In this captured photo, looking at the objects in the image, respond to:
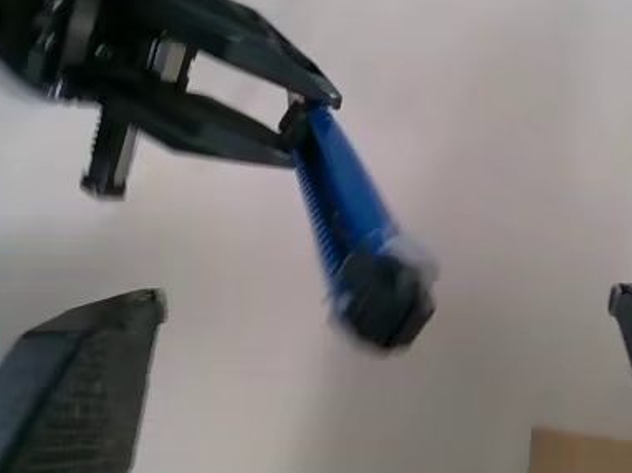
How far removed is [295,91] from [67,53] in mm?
61

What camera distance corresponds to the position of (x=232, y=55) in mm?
177

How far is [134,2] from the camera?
7.08 inches

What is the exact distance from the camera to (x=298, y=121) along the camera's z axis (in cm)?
17.3

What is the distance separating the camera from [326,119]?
6.72 inches

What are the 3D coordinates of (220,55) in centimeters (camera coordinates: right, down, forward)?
(-2.5, -4.9, 17.8)

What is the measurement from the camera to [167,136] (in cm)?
18.2

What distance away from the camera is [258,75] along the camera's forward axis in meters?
0.18

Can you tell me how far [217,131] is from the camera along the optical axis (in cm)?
18.1

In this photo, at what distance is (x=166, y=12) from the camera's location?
0.18m

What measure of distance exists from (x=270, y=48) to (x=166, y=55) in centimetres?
3.2

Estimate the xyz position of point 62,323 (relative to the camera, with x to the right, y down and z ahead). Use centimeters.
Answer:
(-3.1, 1.1, 8.2)

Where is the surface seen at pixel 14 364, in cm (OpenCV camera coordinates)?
(-3.2, 1.4, 7.2)

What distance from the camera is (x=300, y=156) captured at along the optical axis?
17.1cm

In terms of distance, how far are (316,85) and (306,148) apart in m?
0.02
